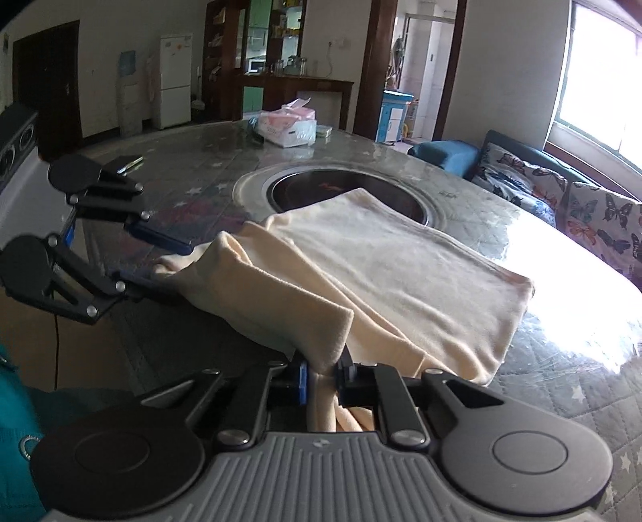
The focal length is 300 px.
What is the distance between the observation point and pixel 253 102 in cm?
329.7

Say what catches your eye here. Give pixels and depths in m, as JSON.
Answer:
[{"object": "garment", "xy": [401, 265], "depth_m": 0.298}]

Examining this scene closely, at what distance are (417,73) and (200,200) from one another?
446.4 cm

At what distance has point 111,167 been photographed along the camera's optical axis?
454mm

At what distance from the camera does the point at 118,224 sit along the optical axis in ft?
1.025

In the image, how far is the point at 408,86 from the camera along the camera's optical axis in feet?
11.775

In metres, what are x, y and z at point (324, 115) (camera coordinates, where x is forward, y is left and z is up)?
(2.514, -0.027, 1.546)

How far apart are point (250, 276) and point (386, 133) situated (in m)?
3.590

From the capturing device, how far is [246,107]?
11.001 feet

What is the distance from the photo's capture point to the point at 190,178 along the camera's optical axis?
42.9 centimetres

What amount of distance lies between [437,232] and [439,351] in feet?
0.631

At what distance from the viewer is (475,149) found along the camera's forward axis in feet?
5.256

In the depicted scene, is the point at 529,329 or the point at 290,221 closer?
the point at 529,329

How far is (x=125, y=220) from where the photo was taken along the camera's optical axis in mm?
196

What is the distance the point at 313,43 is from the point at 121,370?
316.0 cm

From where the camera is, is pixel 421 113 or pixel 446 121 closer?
pixel 446 121

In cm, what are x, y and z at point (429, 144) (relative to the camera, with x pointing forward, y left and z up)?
(137.1, -56.4, 70.4)

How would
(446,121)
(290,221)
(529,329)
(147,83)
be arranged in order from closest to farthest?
(529,329) → (290,221) → (446,121) → (147,83)
